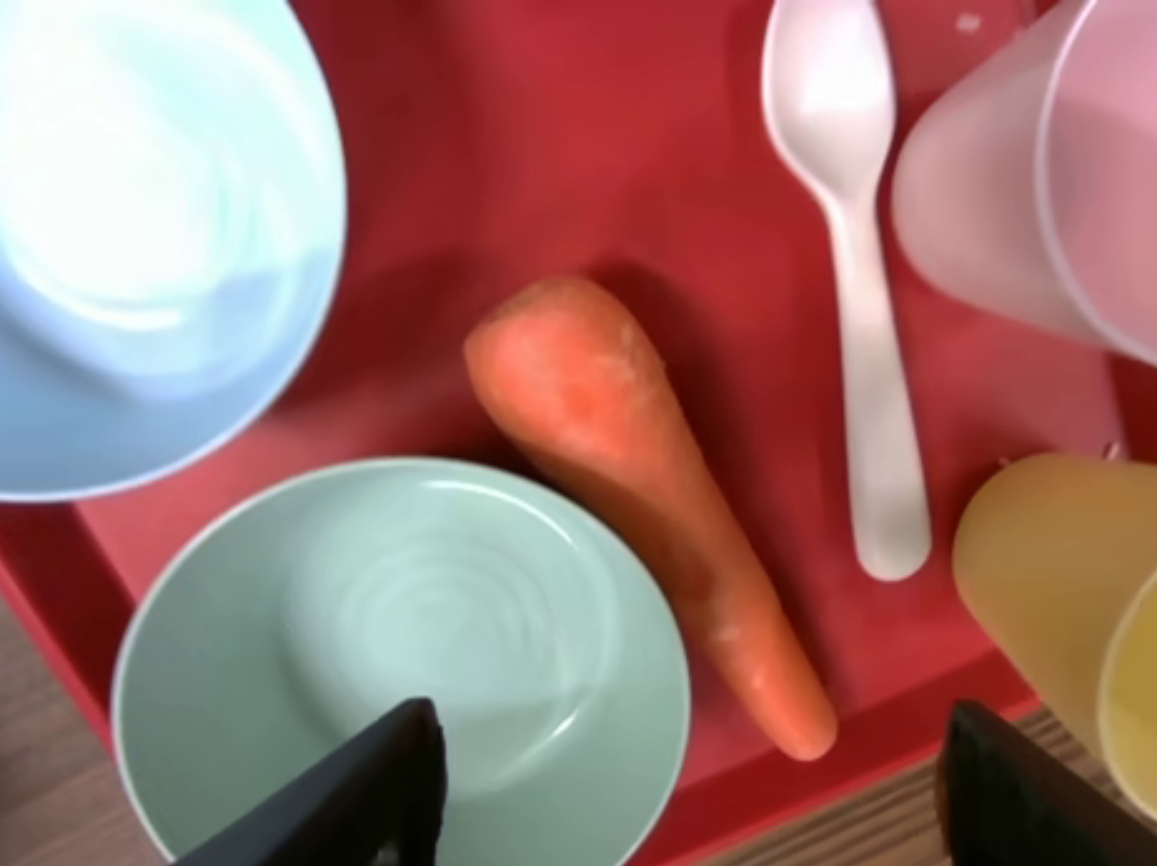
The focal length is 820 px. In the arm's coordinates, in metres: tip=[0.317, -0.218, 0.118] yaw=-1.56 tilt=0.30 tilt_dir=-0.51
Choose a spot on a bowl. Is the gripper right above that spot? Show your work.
Bowl: pixel (401, 579)
Where the gripper would land: (632, 520)
Offset right in the image ~ -0.057 m
Offset up in the image ~ -0.022 m
Image right, in the arm's axes = (cos(yaw), sin(yaw)) = (cos(-1.56), sin(-1.56)) = (0.011, -1.000)
Image up, in the arm's axes = (-sin(yaw), cos(yaw)) = (1.000, 0.011)
Move = offset right * image right + offset up * image up = -0.057 * (0.011, -1.000) + (-0.022) * (1.000, 0.011) = (-0.023, 0.057) m
New position = tip + move = (0.317, -0.218) + (-0.023, 0.057) = (0.294, -0.161) m
Length of the move = sqrt((-0.023)**2 + 0.057**2) = 0.061 m
Lined up (within 0.02 m)? 0.061 >= 0.02, so no
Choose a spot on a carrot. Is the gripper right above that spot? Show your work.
Carrot: pixel (562, 359)
Where the gripper would land: (632, 520)
Offset right in the image ~ -0.015 m
Offset up in the image ~ 0.037 m
Image right, in the arm's axes = (cos(yaw), sin(yaw)) = (cos(-1.56), sin(-1.56)) = (0.011, -1.000)
Image up, in the arm's axes = (-sin(yaw), cos(yaw)) = (1.000, 0.011)
Move = offset right * image right + offset up * image up = -0.015 * (0.011, -1.000) + 0.037 * (1.000, 0.011) = (0.037, 0.015) m
New position = tip + move = (0.317, -0.218) + (0.037, 0.015) = (0.354, -0.203) m
Length of the move = sqrt(0.037**2 + 0.015**2) = 0.040 m
Lined up (within 0.02 m)? 0.040 >= 0.02, so no
